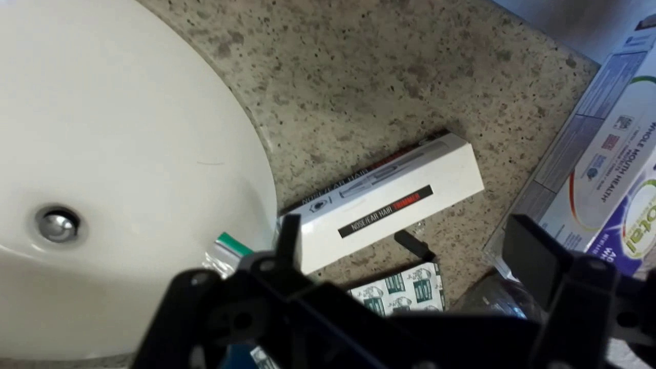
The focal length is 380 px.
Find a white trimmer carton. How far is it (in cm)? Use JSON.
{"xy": [389, 210], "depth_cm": 28.2}
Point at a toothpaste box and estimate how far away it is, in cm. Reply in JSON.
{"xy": [615, 159], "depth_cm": 25.6}
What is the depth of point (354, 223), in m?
0.282
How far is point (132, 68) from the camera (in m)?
0.258
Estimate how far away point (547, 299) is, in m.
0.129
